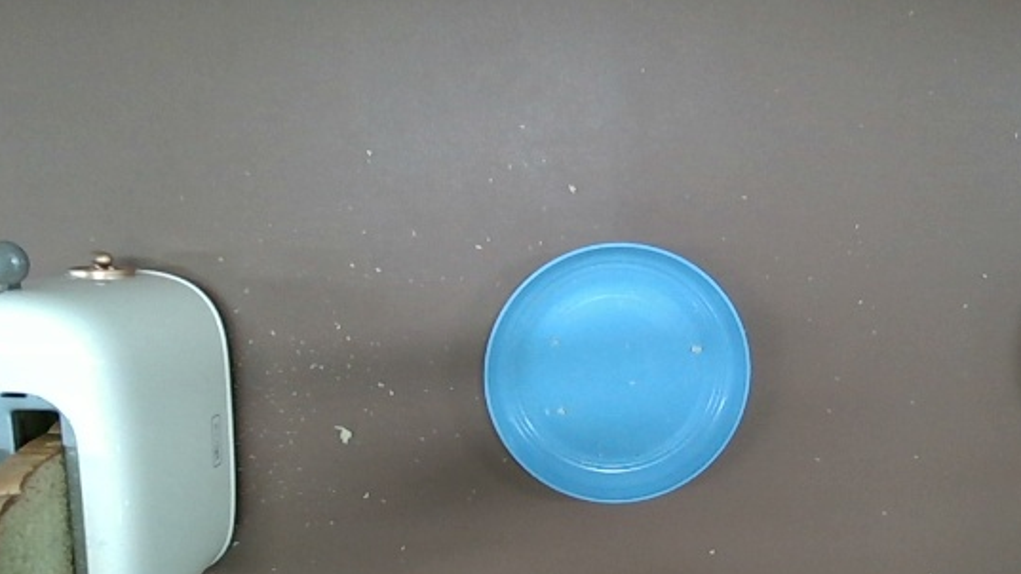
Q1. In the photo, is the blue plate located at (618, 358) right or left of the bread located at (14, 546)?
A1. right

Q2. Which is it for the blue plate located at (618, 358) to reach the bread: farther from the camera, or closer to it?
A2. closer

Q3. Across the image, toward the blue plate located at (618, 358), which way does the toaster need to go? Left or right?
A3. right

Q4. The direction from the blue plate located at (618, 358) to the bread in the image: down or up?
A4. down

